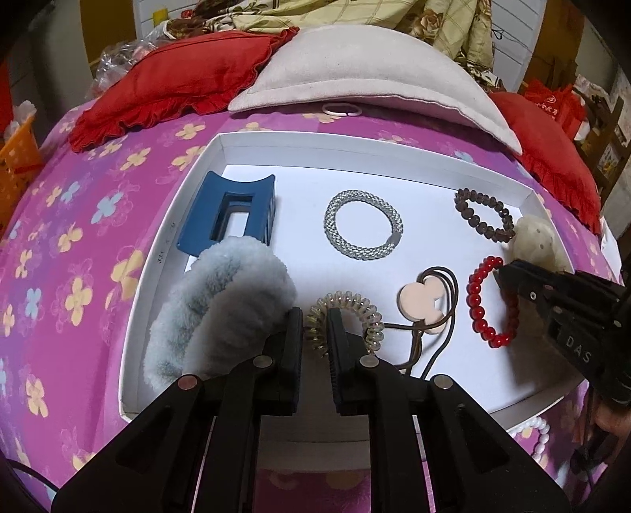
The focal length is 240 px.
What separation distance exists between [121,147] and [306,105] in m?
0.255

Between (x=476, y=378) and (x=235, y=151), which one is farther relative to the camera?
(x=235, y=151)

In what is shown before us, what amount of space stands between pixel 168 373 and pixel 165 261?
0.237 feet

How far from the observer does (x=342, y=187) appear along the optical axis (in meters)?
0.189

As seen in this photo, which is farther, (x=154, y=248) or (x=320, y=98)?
(x=320, y=98)

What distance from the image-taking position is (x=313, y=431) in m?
0.102

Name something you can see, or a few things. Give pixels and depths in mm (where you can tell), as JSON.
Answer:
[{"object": "white bead string", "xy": [533, 424]}, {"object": "pink-charm hair tie", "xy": [426, 303]}, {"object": "white tray", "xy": [353, 142], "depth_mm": 180}, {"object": "fluffy grey scrunchie", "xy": [221, 308], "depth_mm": 85}, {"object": "clear spiral hair tie", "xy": [357, 303]}, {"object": "silver mesh bangle", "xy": [362, 225]}]

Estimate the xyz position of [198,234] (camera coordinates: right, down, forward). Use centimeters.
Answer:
(-6.2, -1.3, 12.2)

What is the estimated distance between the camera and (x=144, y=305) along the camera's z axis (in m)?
0.103

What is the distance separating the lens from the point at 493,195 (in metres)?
0.202

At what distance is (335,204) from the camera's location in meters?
0.174

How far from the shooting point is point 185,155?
0.208 meters

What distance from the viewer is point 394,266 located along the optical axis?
154 millimetres

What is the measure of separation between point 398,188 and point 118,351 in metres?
0.246

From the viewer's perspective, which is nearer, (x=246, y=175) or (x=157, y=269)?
(x=157, y=269)

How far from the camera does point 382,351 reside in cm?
12.5

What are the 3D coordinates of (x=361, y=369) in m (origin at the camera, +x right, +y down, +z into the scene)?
(0.016, 0.037, 0.074)

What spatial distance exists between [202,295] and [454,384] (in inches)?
3.77
